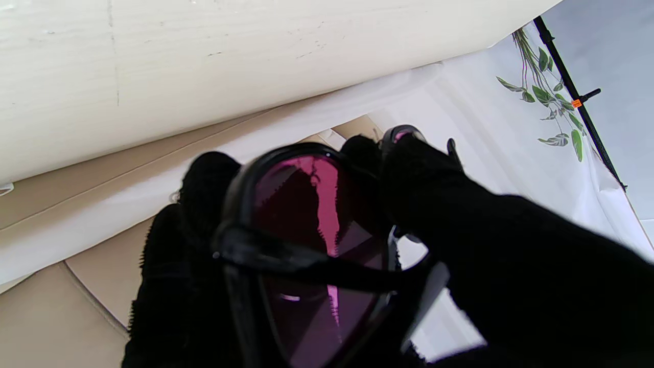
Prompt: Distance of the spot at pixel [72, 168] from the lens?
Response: about 33.5 cm

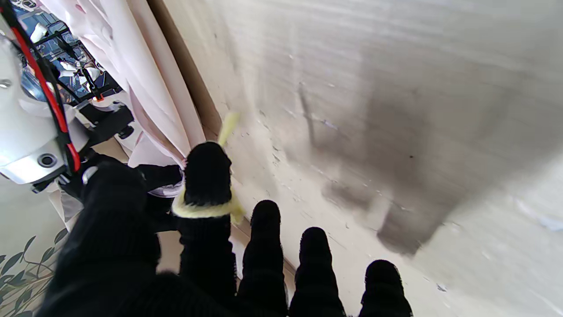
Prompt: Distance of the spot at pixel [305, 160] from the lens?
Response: about 17.7 cm

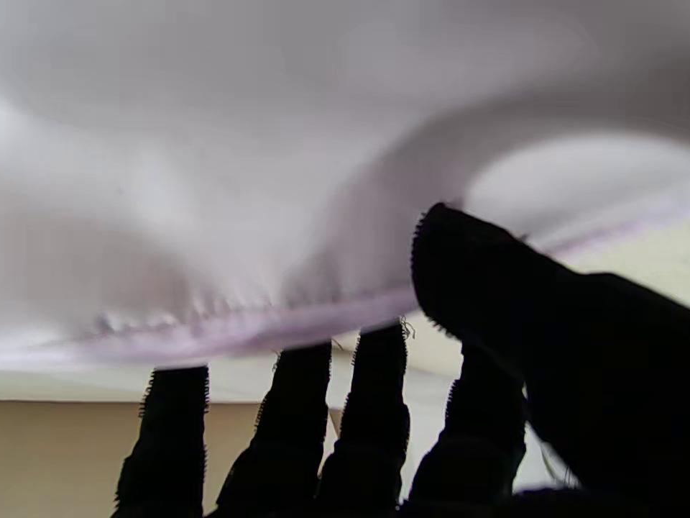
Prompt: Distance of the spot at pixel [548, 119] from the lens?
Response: about 10.8 cm

